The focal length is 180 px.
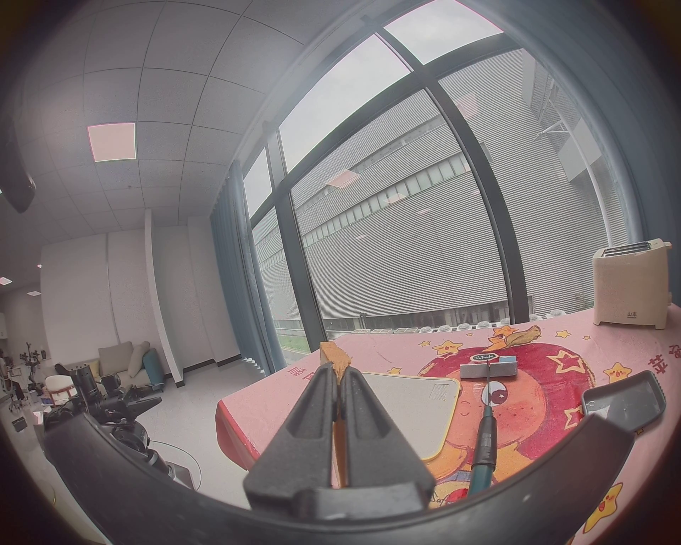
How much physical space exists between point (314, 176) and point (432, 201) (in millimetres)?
985

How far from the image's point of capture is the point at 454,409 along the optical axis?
0.759 ft

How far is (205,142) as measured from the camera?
5.118ft

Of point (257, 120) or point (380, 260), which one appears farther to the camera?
point (257, 120)

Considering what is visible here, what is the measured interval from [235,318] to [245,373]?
855mm

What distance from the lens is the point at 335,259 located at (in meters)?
1.392

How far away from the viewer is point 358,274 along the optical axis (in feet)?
4.132

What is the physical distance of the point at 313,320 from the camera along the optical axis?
62.26 inches

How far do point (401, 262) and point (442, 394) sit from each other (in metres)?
0.827

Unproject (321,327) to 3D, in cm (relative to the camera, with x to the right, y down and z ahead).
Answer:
(-15.5, 50.1, 161.6)

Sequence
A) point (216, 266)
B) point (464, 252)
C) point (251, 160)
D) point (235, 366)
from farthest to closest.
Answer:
point (216, 266)
point (235, 366)
point (251, 160)
point (464, 252)

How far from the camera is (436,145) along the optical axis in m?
0.779

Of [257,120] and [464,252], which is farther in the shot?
[257,120]

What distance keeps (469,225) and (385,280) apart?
0.572 metres

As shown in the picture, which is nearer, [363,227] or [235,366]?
[363,227]

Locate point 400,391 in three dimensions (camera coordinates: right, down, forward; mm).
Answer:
(127, 249, 333)

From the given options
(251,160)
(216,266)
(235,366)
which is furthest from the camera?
(216,266)

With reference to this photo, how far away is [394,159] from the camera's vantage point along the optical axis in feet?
3.122

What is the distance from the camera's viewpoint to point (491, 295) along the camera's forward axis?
28.64 inches

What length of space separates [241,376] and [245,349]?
1.631 feet

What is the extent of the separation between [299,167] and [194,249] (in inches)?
108.41

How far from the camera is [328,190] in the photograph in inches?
52.65

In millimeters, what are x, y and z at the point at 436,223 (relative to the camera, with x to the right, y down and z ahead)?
(502, -249, 869)
